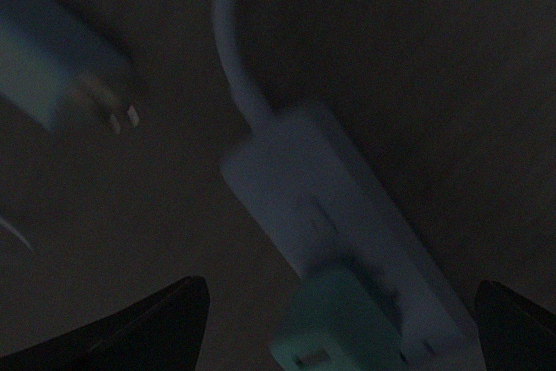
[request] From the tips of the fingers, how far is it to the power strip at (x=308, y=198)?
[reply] It measures 4.3cm.
